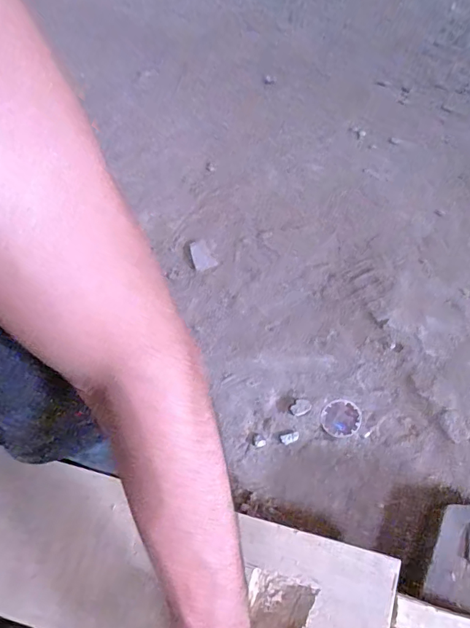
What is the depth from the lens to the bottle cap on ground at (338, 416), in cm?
61.1
